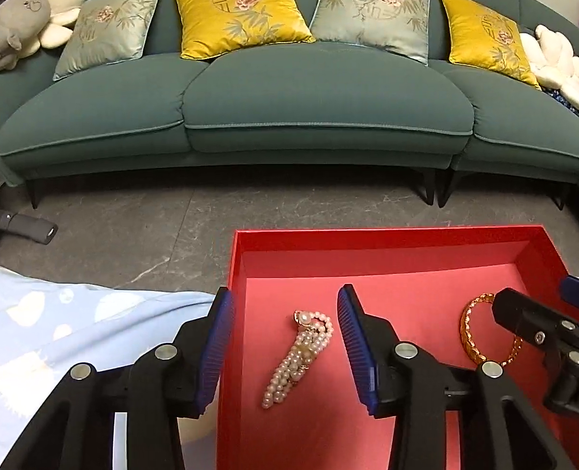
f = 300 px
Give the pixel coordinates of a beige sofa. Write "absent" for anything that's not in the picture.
absent
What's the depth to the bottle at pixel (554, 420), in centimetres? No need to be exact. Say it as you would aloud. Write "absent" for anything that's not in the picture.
absent
What's the camera depth reading for the green sofa at pixel (285, 101), in centimetres? No need to be exact. Say it as you would aloud. Write "absent" for anything that's not in the picture.
Fifty-eight centimetres
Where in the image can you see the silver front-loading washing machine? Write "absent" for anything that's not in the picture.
absent
